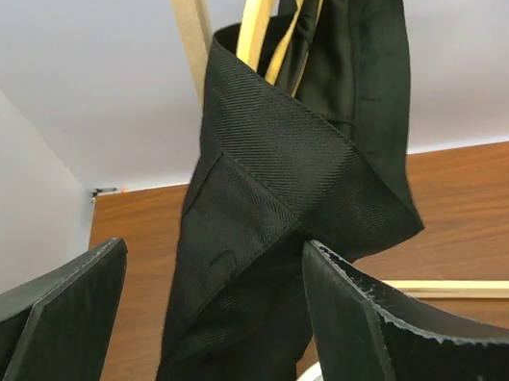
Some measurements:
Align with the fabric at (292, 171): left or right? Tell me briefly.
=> Right, no doubt.
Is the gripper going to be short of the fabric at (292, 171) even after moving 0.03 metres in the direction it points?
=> no
